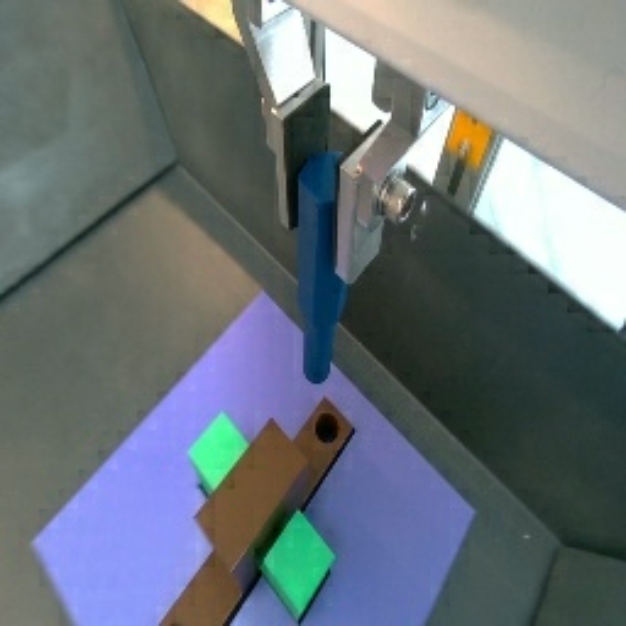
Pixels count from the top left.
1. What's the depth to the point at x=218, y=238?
464 mm.
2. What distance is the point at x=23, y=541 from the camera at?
313 mm.
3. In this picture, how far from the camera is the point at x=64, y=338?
394 mm.
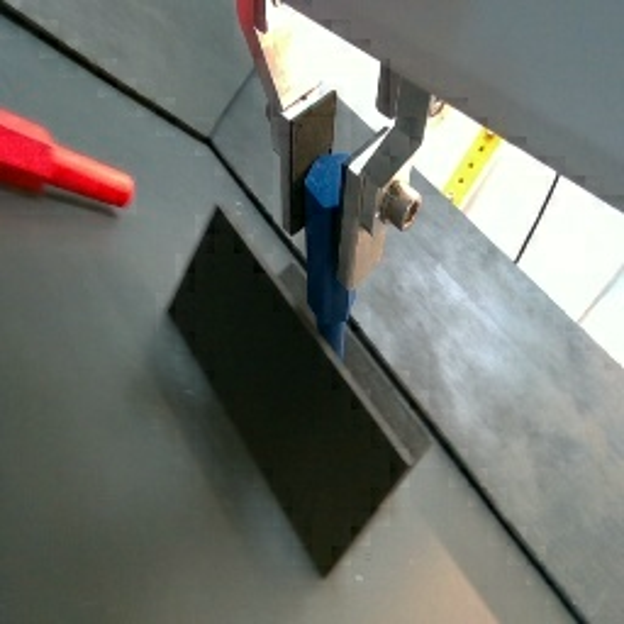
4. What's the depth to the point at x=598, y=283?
459 mm.
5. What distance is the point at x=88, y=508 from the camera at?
103 mm.
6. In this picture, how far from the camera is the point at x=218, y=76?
507 mm.
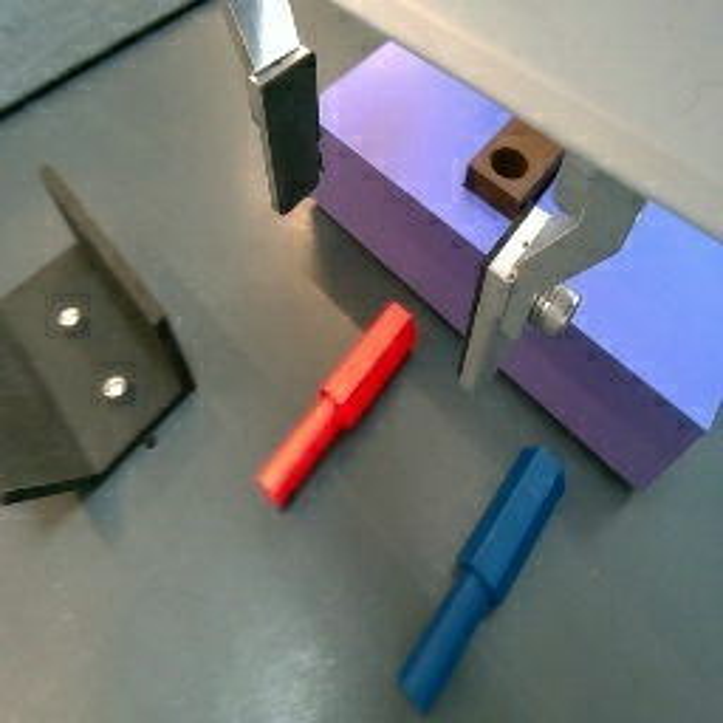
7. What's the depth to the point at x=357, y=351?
226 mm.
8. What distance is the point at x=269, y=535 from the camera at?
207 mm.
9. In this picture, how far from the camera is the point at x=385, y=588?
196 mm.
